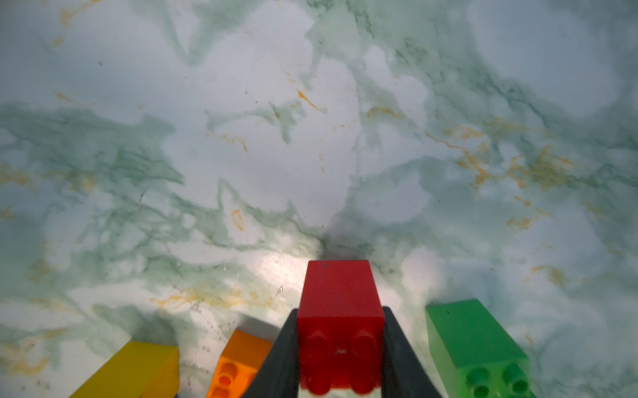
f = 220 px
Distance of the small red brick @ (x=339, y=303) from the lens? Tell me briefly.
I'd estimate 8.5 cm.
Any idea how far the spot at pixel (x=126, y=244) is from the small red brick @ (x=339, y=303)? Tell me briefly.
Approximately 13.2 cm.
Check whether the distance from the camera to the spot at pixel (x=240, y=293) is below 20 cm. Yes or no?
yes
